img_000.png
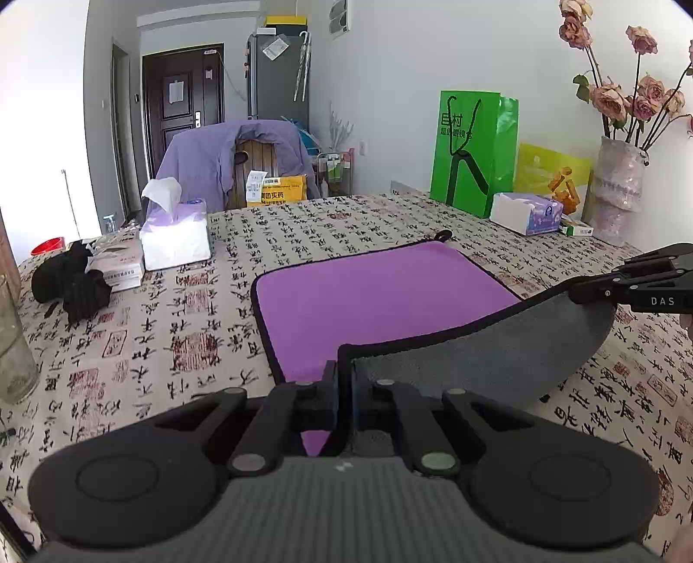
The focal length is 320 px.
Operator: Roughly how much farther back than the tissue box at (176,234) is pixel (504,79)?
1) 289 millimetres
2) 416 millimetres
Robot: 2)
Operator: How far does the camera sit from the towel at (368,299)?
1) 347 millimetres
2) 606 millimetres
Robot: 1)
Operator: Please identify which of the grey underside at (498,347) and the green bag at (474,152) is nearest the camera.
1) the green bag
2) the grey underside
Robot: 2)
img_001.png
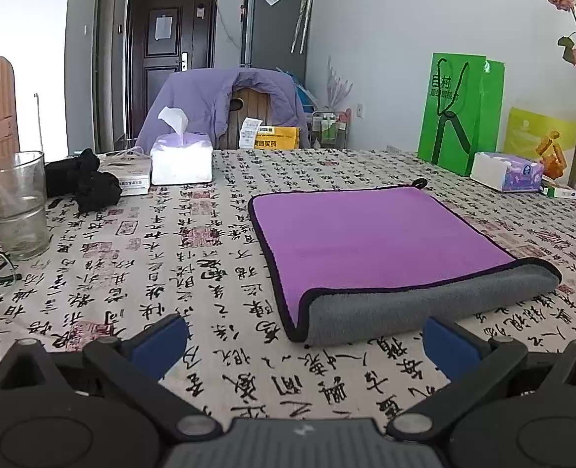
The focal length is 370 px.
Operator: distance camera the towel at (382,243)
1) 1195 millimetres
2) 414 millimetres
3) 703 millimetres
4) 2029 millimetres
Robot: 2)
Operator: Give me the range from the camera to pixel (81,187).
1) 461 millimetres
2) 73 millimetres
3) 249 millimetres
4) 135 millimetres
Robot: 1)
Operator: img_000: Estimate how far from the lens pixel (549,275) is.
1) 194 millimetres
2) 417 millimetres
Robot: 2)
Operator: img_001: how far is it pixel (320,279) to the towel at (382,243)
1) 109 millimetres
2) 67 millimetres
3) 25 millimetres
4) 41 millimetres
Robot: 1)
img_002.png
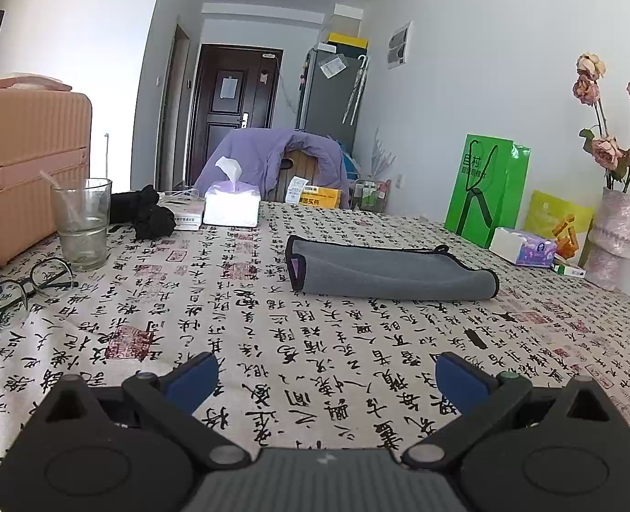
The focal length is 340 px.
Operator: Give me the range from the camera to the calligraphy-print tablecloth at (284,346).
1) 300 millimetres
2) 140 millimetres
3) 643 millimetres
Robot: 1)
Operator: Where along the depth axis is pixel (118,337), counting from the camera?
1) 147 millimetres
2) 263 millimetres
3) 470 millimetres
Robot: 2)
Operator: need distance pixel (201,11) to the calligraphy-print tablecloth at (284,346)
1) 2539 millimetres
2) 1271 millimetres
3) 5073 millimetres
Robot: 3)
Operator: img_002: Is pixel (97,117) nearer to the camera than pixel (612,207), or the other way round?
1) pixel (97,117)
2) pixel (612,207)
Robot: 2)
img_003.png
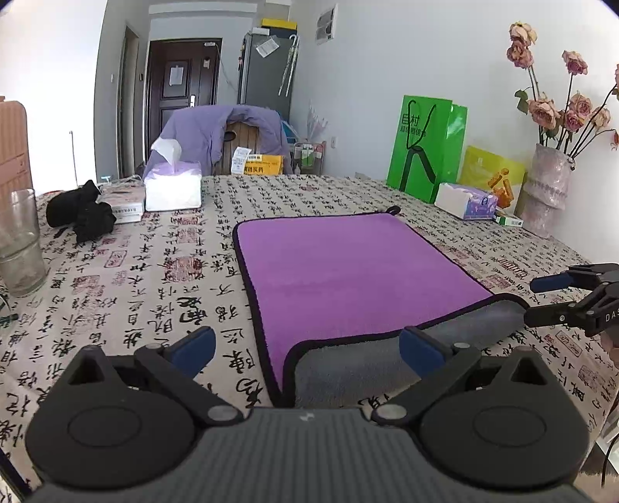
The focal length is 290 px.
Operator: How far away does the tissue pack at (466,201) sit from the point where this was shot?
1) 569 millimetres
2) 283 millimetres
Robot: 1)
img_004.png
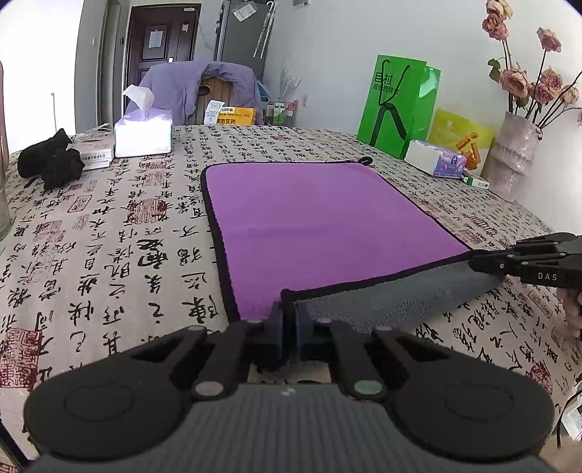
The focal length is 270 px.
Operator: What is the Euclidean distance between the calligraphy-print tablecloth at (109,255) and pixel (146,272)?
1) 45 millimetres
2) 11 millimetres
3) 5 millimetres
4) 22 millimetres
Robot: 1)
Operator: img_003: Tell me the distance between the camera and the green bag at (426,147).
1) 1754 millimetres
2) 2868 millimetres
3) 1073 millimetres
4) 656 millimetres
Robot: 4)
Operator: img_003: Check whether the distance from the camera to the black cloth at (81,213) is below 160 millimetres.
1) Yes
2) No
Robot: 2)
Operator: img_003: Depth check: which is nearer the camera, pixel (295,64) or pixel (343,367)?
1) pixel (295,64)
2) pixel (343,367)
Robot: 2)
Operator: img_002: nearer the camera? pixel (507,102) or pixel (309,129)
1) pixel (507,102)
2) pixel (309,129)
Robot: 1)
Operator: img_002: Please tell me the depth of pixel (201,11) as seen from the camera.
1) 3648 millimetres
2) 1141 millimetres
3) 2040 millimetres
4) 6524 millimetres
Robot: 1)
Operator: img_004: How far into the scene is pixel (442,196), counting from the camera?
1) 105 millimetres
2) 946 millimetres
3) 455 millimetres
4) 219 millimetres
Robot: 3)
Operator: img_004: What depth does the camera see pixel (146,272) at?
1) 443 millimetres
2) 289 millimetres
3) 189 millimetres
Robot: 3)
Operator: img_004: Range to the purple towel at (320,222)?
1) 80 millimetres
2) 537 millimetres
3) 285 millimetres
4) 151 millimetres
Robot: 3)
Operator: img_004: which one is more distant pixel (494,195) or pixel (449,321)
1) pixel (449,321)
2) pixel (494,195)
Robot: 2)
